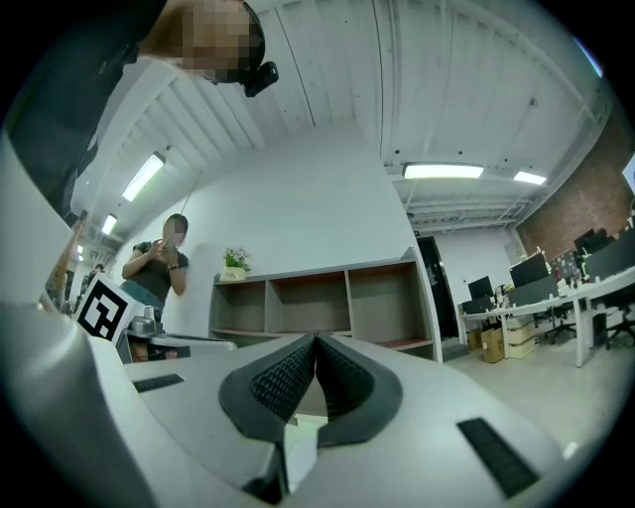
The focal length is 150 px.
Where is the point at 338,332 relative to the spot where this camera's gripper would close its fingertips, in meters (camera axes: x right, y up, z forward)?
(0.071, -0.193, 0.343)

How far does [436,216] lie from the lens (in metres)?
3.018

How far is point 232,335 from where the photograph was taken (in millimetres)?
626

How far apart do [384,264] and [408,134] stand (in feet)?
6.598

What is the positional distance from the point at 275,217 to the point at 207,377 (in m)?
0.920

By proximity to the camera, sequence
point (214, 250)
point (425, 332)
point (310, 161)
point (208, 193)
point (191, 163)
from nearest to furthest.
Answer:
point (425, 332) < point (214, 250) < point (310, 161) < point (208, 193) < point (191, 163)

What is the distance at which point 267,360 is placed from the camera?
0.065 metres

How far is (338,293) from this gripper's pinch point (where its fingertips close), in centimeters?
53.5

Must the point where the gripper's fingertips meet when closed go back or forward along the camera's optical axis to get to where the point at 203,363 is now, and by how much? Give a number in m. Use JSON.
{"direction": "back", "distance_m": 0.056}

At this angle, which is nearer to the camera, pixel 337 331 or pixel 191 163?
pixel 337 331

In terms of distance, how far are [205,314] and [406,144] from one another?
2.682 m

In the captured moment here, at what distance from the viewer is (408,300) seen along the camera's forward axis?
548 mm

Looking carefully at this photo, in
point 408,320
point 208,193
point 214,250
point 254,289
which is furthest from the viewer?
point 208,193

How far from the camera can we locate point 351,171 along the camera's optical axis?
3.037 ft

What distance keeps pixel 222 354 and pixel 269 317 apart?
0.514 metres

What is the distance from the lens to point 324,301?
2.044 ft

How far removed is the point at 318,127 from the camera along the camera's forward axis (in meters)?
1.342

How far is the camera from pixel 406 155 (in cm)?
167.4

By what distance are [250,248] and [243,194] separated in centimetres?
54.5

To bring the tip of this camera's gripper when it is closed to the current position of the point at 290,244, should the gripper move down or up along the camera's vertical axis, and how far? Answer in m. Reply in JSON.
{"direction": "up", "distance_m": 0.116}

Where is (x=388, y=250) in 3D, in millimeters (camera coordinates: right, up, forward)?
(323, 27, 658)

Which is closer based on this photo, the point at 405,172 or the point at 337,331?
the point at 337,331

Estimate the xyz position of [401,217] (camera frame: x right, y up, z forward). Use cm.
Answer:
(43.0, 20.2, 71.0)

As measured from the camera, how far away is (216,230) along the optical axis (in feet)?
3.201

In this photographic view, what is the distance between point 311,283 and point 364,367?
1.976 ft

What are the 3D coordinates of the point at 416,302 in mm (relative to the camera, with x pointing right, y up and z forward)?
(367, -173, 495)

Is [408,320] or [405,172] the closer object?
[408,320]
